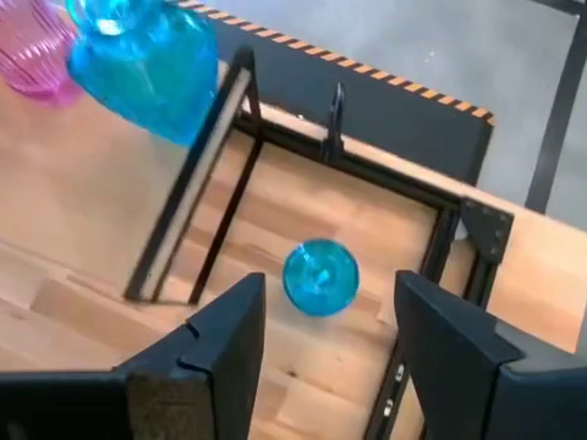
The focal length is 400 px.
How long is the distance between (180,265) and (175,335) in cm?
38.4

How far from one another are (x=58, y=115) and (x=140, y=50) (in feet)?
0.491

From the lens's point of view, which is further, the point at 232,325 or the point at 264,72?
the point at 264,72

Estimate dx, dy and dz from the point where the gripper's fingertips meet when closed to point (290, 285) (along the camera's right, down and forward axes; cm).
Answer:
(-1.3, 4.0, 24.9)

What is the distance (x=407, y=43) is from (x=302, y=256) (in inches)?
55.04

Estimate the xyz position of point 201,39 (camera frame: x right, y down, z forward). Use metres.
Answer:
(-0.055, -0.107, 0.234)

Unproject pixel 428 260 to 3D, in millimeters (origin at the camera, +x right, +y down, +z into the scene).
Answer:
(148, 45, 433)

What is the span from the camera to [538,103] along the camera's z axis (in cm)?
146.0

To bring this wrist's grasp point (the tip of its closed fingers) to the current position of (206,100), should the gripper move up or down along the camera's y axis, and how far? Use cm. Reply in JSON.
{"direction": "up", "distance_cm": 9.7}

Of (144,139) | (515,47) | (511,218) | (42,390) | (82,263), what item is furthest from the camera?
(515,47)

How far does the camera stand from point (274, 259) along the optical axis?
441 mm

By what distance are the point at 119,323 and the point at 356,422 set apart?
0.270m

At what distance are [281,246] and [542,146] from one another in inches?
53.88

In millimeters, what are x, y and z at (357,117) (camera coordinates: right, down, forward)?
(224, -357, 1382)

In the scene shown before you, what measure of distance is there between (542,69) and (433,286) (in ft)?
5.815

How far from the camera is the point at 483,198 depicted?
45.1cm

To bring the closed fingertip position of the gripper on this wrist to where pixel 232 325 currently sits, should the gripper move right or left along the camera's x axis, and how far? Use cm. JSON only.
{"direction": "left", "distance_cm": 2.2}

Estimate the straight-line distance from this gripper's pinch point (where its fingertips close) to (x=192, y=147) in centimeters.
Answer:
19.7

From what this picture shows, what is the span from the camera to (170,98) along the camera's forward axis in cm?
23.1

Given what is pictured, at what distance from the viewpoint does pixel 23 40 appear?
0.257 metres

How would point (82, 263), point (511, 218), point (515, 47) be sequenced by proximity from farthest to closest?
point (515, 47) > point (511, 218) > point (82, 263)

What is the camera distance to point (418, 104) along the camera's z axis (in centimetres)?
140.8

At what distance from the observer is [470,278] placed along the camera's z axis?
43.8 cm

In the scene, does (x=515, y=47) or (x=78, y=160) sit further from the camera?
(x=515, y=47)

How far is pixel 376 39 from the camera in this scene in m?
1.491

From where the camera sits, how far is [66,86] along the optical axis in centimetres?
30.4

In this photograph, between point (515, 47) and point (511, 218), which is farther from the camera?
point (515, 47)
